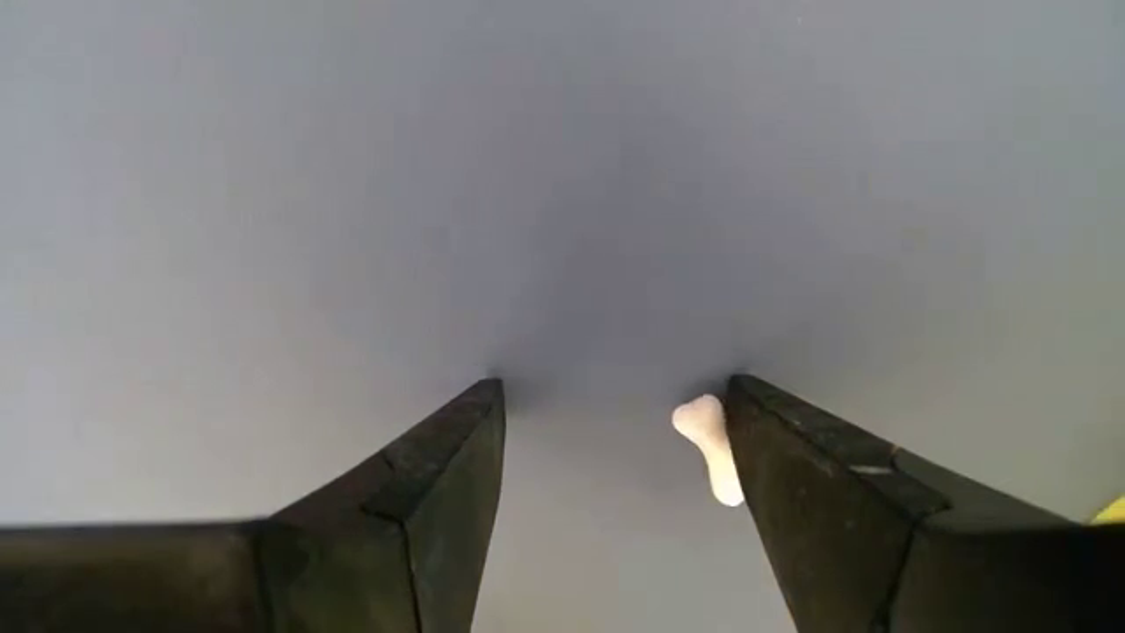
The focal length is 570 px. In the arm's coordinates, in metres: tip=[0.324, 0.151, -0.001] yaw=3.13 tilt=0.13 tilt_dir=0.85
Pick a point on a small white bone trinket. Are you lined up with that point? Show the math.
Small white bone trinket: pixel (707, 447)
Spot straight below the gripper: (617, 409)
Gap right in the picture ~ 0.018 m
Gap up in the picture ~ -0.008 m
Picture right, in the arm's axes = (cos(yaw), sin(yaw)) = (cos(3.13), sin(3.13)) = (-1.000, 0.012)
Picture up, in the arm's axes = (-sin(yaw), cos(yaw)) = (-0.012, -1.000)
Move = gap right * picture right + gap up * picture up = 0.018 * (-1.000, 0.012) + (-0.008) * (-0.012, -1.000) = (-0.018, 0.008) m
Target = tip + move = (0.324, 0.151) + (-0.018, 0.008) = (0.306, 0.159) m
Length of the move = sqrt((-0.018)**2 + 0.008**2) = 0.01970 m
Lined up (within 0.02 m)? 0.01970 < 0.02, so yes
